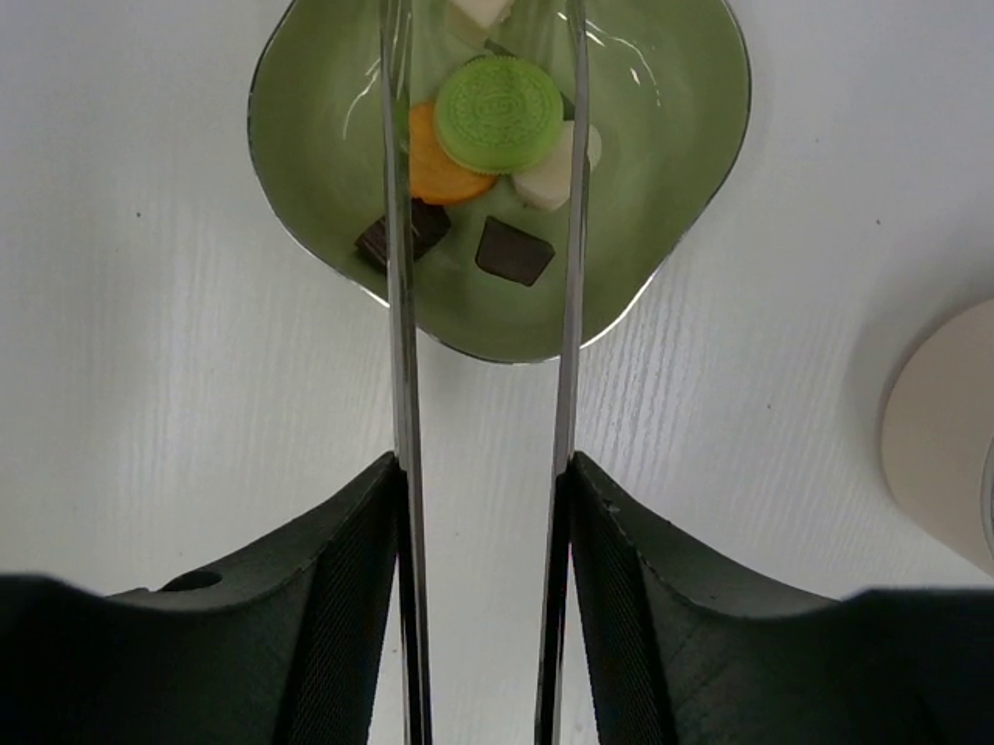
For the food at <499, 107>, the width is 4.3 centimeters.
The z-distance from the camera to the light-green rounded-square dish at <668, 58> is 21.1 centimeters.
As far as I can tell, the food at <499, 107> is 20.7 centimeters from the camera.
